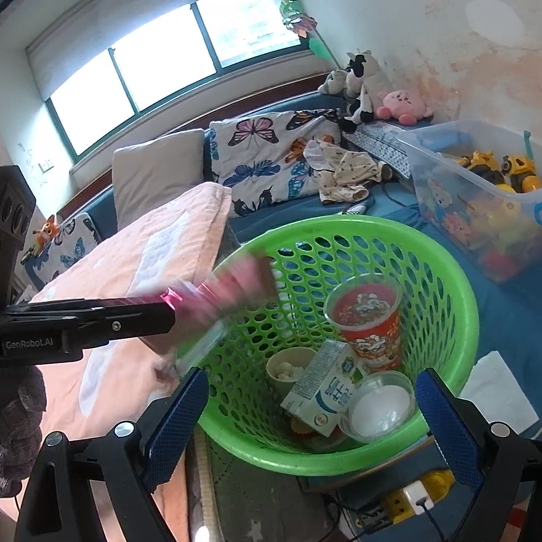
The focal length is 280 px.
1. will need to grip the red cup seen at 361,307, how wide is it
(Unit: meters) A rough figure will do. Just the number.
0.08
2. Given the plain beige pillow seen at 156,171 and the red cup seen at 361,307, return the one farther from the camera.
plain beige pillow
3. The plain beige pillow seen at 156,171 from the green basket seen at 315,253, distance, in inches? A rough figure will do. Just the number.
44
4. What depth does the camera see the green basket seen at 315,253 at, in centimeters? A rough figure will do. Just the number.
34
